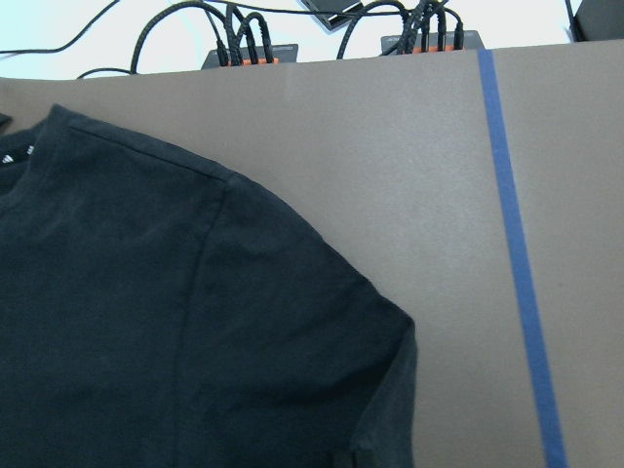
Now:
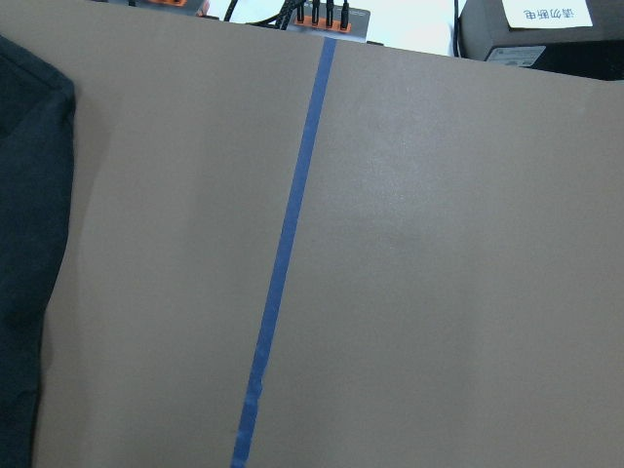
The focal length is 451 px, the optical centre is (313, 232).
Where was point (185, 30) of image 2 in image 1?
[317, 79]
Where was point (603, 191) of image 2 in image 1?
out of view
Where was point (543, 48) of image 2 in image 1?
out of view
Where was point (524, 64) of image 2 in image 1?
out of view
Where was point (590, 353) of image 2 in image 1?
out of view
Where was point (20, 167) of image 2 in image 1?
[171, 268]
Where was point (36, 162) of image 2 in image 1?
[189, 258]
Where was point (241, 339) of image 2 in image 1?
[520, 436]
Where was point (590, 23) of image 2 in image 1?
out of view
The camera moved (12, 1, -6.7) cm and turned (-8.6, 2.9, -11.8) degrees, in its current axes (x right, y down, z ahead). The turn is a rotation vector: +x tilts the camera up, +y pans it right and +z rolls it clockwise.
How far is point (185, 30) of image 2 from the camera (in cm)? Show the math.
Match in image 1: (317, 79)
Lens distortion: small
With the camera's turn undone = (317, 79) rotated by (8.6, -2.9, 11.8) degrees = (334, 2)
Parallax in x = 334 - 185 = 149 px
Pixels from centre = 334 - 313 = 21 px
Depth = (focal length × move right - pixels from centre × move ahead) / parallax = (451 × 12 - 21 × (-6.7)) / 149 = (5412 - (-140.7)) / 149 = 5552.7 / 149 = 37.3 cm
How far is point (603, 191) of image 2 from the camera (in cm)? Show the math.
Match in image 1: out of view, so can't triangulate
Depth by eye ≈ 33.9 cm
